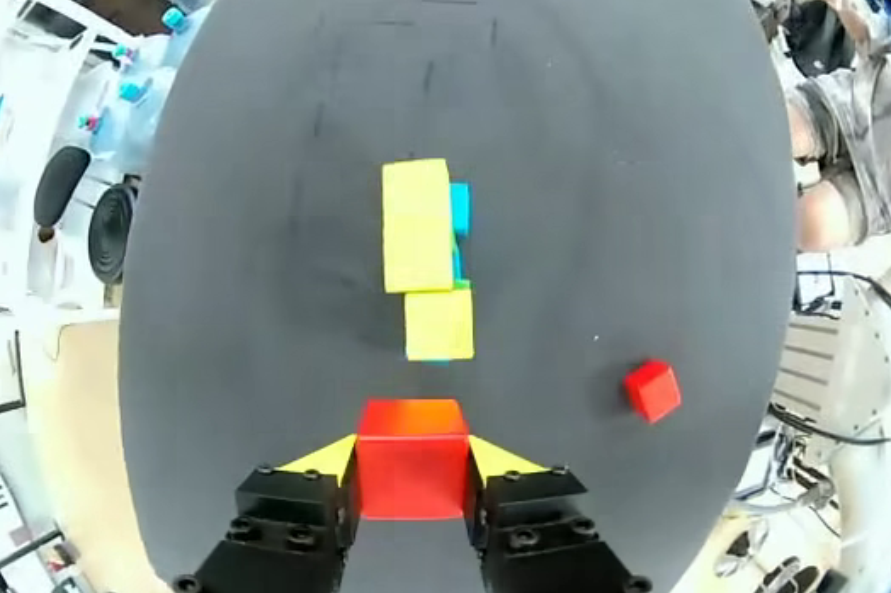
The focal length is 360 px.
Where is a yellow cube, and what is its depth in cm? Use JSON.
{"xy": [437, 315], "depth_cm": 16.0}
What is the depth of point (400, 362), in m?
0.256
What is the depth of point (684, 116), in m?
0.206
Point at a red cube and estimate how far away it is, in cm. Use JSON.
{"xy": [653, 389], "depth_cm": 19.7}
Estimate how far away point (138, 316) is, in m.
0.300
